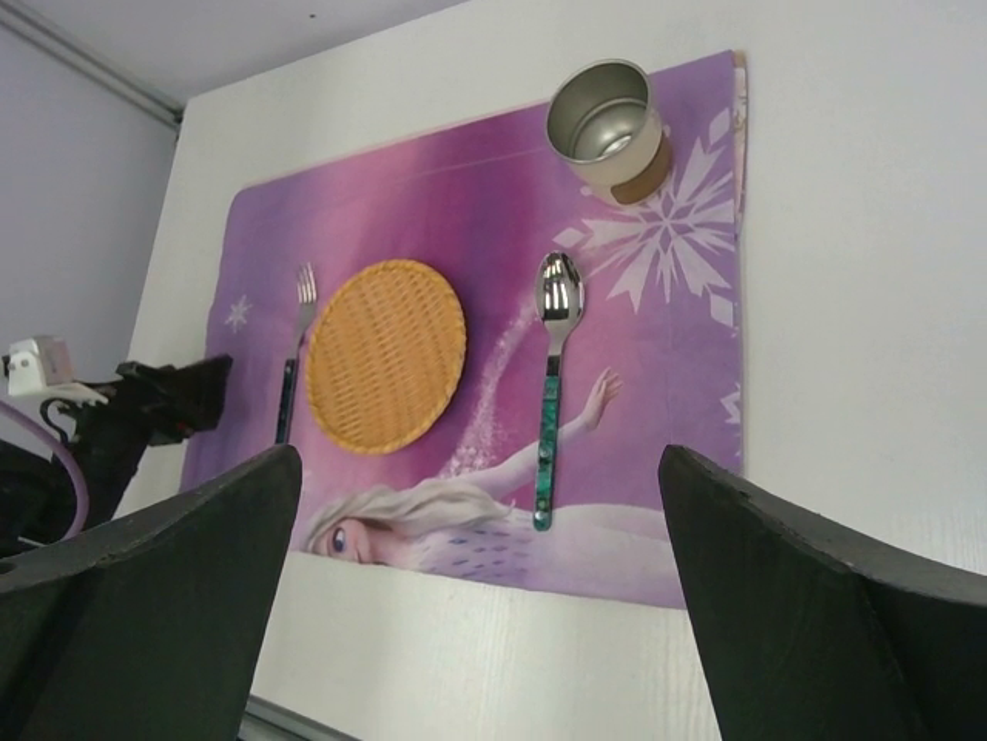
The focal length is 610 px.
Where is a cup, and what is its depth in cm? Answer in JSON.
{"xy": [605, 122], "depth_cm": 45.2}
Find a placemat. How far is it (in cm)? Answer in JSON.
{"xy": [474, 199], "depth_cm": 55.0}
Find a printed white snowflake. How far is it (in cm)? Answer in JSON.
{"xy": [670, 232], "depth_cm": 45.2}
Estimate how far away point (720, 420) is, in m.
0.405
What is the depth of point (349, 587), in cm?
52.6
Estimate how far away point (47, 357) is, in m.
0.481
